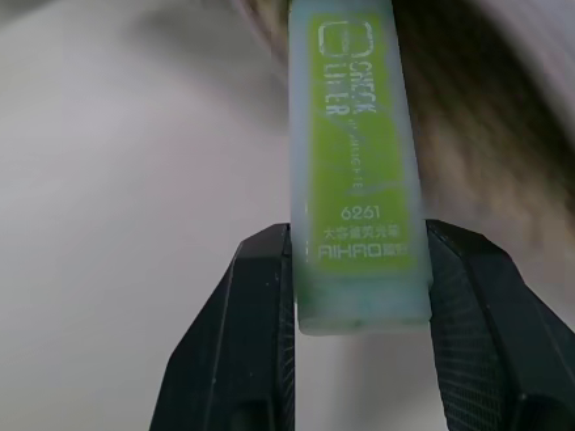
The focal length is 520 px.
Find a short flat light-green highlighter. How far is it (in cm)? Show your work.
Pixel: (349, 147)
Edges: (290, 138), (412, 133)
Size in pixels = √((412 − 290)² + (138 − 133)²) = 122 px
Actual size ≈ 2.2 cm
Depth = focal length × actual size ÷ size in pixels = 520 × 2.2 ÷ 122 = 9.4 cm
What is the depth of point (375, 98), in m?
0.096
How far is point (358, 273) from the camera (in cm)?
8.4
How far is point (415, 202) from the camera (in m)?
0.089
